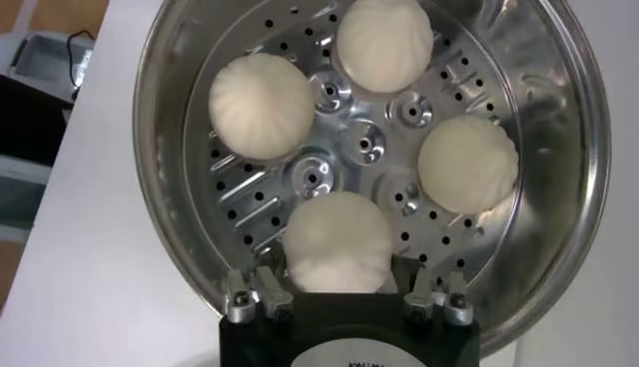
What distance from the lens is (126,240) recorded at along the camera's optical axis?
0.375 meters

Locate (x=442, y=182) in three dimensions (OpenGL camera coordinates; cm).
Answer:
(8.9, 0.2, -24.3)

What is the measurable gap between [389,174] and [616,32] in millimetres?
491

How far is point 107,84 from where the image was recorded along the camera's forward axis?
39.4 centimetres

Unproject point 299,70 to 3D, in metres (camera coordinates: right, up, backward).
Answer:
(-0.020, 0.094, -0.268)

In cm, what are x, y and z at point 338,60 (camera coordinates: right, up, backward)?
(1.3, 10.4, -27.1)

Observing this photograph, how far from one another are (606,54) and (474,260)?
1.459 ft

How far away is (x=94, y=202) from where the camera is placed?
14.81 inches

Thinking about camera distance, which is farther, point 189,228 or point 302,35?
point 302,35

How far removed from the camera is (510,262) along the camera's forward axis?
233mm

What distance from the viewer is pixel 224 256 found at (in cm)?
23.8

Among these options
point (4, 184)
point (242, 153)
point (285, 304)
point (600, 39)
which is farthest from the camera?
point (4, 184)

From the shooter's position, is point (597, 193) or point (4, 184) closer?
point (597, 193)

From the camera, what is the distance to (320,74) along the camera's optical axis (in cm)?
26.9

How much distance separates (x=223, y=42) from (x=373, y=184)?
0.542ft

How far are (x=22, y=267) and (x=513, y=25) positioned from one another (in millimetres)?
538

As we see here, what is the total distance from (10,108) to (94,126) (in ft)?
1.733

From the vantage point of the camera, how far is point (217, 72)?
0.837ft

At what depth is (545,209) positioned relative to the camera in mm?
231

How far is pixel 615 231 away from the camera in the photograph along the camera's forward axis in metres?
0.450

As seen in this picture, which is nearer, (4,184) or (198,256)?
(198,256)

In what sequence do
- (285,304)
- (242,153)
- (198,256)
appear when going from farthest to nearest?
(242,153)
(198,256)
(285,304)

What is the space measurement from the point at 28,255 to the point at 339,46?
40.5 cm
